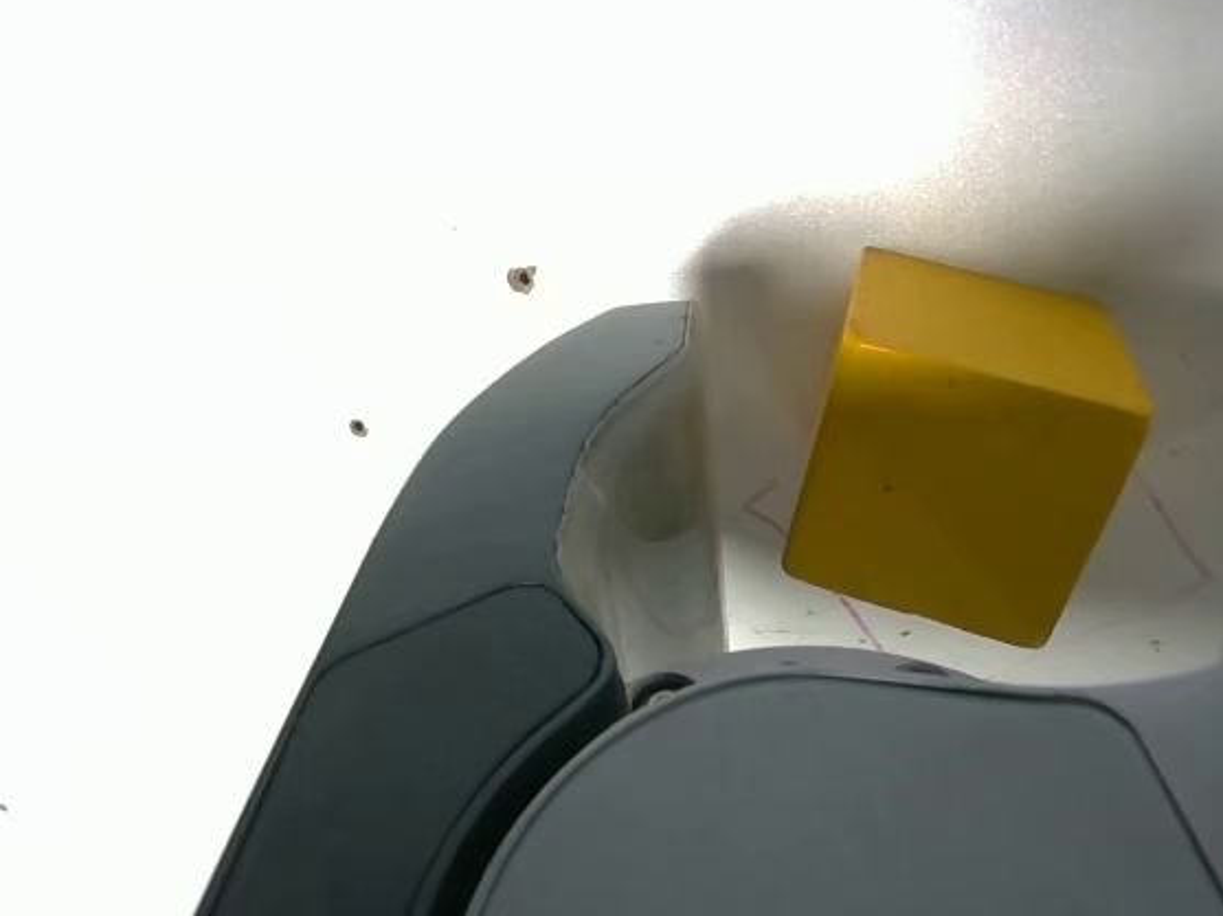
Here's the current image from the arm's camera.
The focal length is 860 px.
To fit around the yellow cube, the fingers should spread 1.5 inches.
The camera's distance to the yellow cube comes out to 4.3 inches.
